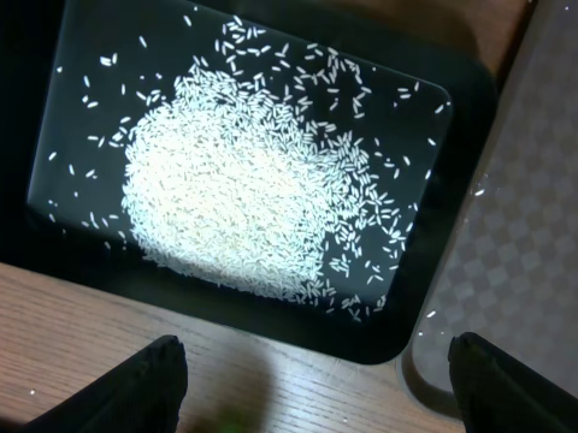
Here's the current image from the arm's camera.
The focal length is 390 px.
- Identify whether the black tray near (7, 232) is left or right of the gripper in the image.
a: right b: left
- b
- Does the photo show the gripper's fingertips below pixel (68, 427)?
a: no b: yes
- a
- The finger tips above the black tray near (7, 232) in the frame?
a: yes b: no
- b
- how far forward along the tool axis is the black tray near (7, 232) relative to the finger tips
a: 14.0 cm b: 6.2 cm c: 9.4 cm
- a
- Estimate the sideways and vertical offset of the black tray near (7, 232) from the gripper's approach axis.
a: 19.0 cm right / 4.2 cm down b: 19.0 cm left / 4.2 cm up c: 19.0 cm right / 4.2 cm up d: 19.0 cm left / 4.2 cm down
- d
